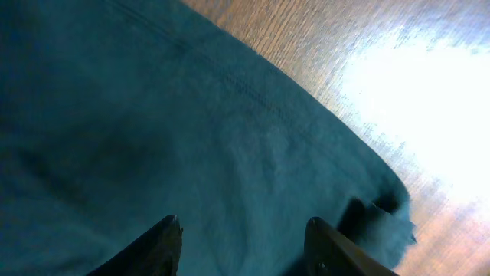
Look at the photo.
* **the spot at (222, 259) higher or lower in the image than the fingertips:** lower
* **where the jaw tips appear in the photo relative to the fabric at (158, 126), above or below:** below
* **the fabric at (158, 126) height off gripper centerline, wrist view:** up: 0.7 centimeters
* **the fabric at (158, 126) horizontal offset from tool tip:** left: 5.8 centimeters
